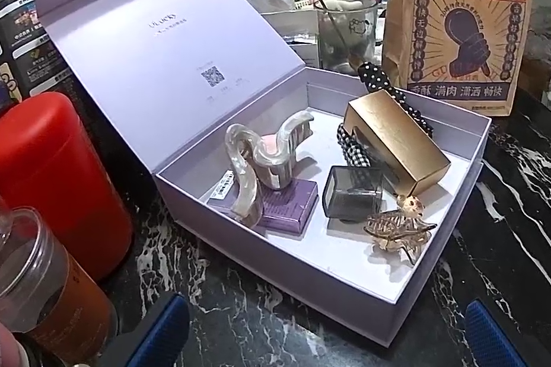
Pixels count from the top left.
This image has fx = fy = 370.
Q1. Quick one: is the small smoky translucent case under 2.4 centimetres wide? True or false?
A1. false

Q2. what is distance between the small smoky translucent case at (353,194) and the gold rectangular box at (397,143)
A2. 6.2 centimetres

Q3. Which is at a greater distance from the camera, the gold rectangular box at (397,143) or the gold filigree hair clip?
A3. the gold rectangular box

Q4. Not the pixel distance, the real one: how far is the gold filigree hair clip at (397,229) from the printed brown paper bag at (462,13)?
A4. 24.3 centimetres

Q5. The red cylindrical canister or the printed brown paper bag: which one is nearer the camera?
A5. the red cylindrical canister

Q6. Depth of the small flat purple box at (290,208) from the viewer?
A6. 30.2 centimetres

